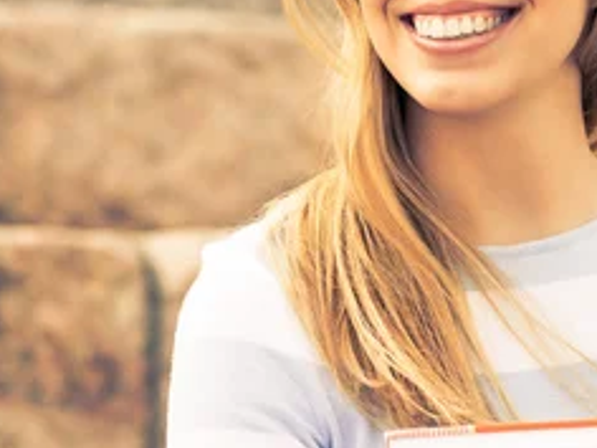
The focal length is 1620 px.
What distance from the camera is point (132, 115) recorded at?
9.54ft

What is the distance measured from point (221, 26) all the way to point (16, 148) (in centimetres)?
44

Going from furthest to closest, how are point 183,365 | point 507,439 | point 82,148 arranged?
point 82,148 > point 183,365 > point 507,439

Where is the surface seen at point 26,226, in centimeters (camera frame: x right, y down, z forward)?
(-49, 0, 289)

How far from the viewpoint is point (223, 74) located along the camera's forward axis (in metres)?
2.94

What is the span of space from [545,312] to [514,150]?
0.17m

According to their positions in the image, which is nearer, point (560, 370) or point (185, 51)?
point (560, 370)

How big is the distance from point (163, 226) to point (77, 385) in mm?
505

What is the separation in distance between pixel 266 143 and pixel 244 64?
0.49 feet

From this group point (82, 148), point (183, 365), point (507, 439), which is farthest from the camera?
point (82, 148)

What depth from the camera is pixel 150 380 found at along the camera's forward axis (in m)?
2.50

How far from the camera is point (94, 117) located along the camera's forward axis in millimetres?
2891

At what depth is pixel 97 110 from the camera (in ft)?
9.48

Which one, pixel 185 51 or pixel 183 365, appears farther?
pixel 185 51

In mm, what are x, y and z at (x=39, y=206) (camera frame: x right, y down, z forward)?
(-460, -32, 2876)

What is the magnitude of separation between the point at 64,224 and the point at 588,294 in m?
1.51

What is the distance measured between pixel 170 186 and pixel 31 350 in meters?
0.54

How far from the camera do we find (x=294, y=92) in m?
2.96

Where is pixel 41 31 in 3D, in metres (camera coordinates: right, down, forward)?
(-0.46, -0.34, 2.89)

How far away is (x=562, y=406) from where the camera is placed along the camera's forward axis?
145cm

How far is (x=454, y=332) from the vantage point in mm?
1447

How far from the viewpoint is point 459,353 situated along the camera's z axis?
144cm

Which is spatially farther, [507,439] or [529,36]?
[529,36]
